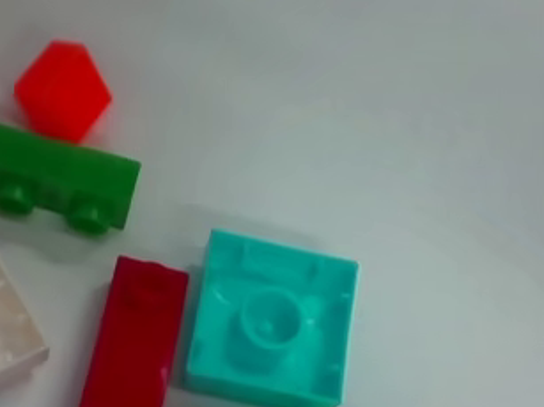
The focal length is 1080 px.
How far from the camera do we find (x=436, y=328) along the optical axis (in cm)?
23.6

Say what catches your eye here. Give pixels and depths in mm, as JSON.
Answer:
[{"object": "dark red block", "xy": [123, 381], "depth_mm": 203}, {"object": "teal block", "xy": [273, 321], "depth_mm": 217}]

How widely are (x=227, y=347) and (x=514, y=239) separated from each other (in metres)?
0.078

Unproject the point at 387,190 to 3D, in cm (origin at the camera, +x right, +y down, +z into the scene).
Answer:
(2.6, -0.3, 24.8)

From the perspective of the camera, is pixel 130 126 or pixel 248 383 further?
pixel 130 126

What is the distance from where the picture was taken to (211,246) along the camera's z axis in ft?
0.723

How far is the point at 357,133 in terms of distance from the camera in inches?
9.96

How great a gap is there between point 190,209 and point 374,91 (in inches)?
2.20

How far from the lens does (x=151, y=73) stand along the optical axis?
0.811 ft

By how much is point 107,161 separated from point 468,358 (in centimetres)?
8.8

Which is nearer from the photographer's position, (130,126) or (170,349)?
(170,349)

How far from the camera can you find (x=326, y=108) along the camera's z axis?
25.4cm

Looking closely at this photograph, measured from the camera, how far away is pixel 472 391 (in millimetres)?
231

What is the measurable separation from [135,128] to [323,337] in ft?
0.209

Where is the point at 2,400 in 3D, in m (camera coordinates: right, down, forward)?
(-0.052, 0.038, 0.205)

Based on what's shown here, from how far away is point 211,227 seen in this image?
0.767 feet

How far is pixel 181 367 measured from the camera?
21.8cm

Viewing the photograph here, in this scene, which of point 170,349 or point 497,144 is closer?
point 170,349
